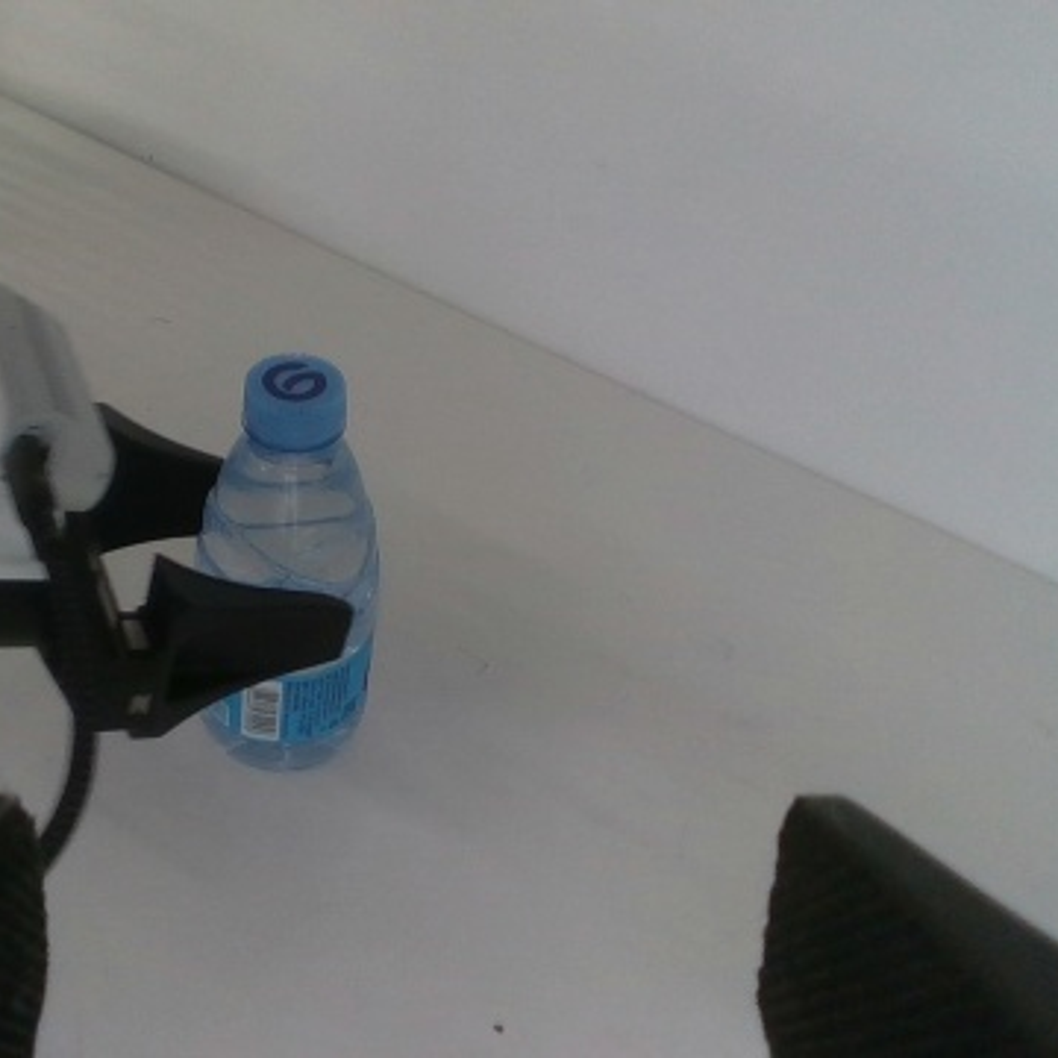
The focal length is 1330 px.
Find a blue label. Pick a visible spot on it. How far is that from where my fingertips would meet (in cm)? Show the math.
Where the fingertips would meet: at (416, 884), depth ~ 11.9 cm
Blue label: at (312, 706), depth ~ 46.2 cm
Ahead = object depth - fingertip depth = 46.2 - 11.9 = 34.3 cm
Right of the fingertips ~ -1.7 cm
Down from the fingertips ~ 3.0 cm
Straight-line distance = sqrt(ahead**2 + right**2 + down**2) = sqrt(34.3**2 + (-1.7)**2 + 3.0**2) = 34.5 cm
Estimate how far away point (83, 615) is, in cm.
35.9
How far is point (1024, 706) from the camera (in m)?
0.553
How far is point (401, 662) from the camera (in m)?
0.549
